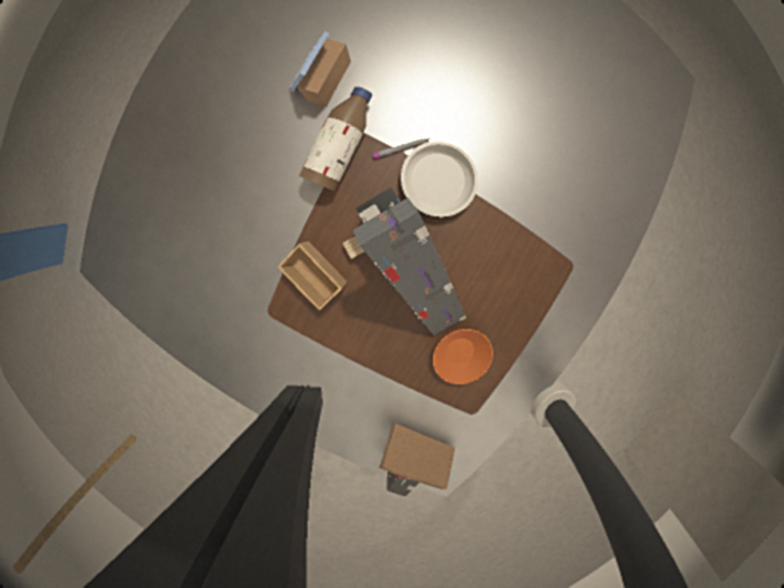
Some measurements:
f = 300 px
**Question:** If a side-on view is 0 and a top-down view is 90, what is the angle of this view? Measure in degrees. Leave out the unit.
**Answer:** 76

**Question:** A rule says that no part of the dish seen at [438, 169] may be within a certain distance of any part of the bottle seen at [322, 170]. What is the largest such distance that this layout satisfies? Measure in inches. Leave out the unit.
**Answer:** 3

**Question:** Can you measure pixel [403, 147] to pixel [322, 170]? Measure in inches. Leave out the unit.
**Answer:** 5

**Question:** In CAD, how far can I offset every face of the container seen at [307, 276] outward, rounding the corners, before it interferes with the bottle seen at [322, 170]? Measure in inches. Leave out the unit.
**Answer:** 3

